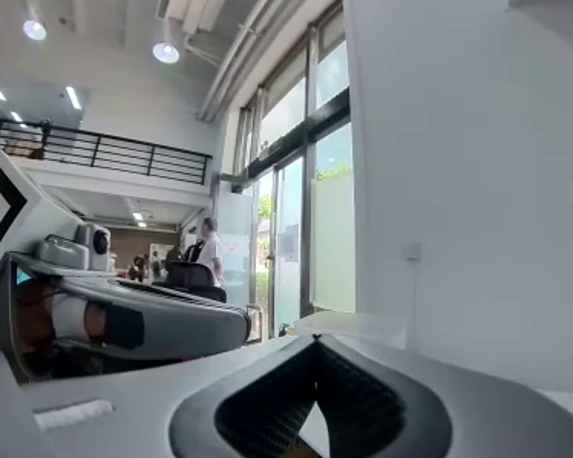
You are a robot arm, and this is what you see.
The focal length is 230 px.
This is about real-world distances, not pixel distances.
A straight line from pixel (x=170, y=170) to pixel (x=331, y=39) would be 446 cm long.
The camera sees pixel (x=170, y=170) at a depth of 526 cm.
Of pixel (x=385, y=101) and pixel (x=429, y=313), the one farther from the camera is pixel (x=385, y=101).
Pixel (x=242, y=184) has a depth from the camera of 378 cm.
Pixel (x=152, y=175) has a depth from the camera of 504 cm.
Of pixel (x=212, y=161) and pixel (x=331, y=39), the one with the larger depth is pixel (x=212, y=161).
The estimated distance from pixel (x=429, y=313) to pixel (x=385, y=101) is 127 cm.
